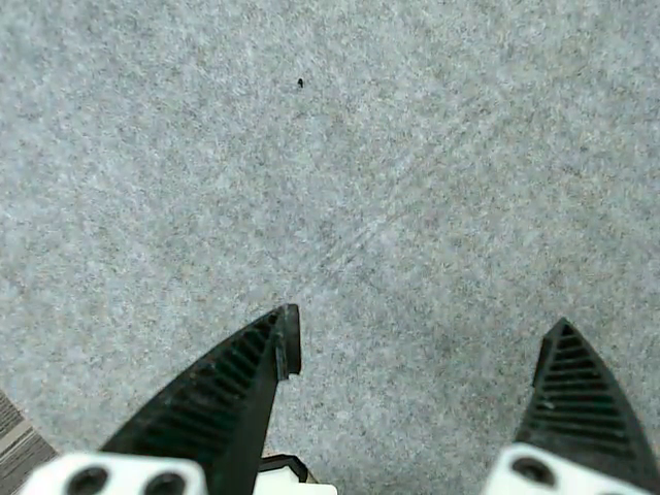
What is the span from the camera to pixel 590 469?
7.5 cm

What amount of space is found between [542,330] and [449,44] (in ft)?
0.593

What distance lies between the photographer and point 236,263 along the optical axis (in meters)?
0.284

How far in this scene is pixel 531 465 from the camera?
0.242 feet

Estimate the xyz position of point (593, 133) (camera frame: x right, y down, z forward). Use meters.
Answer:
(0.165, -0.066, 0.282)

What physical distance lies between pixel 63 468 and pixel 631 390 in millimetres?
315

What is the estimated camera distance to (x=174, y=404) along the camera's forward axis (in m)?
0.092

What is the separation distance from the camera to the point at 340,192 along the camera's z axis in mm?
283

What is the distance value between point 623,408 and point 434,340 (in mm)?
199

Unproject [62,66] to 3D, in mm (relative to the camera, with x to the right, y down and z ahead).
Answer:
(-154, -106, 283)

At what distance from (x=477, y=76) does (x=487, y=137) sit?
37 mm

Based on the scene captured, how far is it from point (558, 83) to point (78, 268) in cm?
30.8

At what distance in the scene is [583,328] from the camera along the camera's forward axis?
28.5cm

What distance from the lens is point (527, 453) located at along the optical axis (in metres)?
0.075

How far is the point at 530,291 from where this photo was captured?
28.4 centimetres

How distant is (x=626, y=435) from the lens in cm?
8.1

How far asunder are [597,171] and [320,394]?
0.214 m

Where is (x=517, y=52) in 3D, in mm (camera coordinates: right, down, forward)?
(119, -114, 282)
